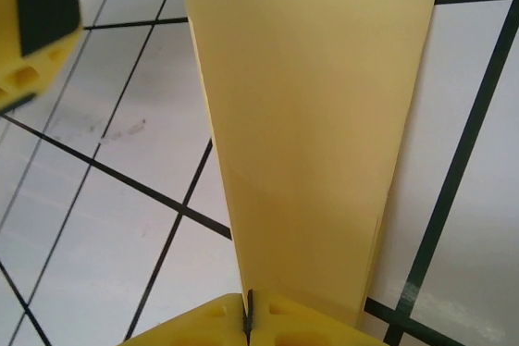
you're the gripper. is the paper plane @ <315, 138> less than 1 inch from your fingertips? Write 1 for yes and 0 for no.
0
